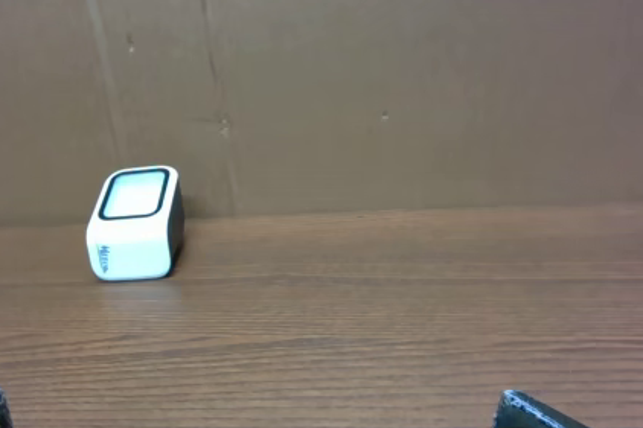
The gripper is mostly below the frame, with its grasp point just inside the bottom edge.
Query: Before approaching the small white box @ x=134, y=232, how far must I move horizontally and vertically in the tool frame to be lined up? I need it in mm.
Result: Go 122 mm to the left and 139 mm down.
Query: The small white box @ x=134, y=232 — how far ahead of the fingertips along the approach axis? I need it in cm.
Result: Something like 39.6 cm.
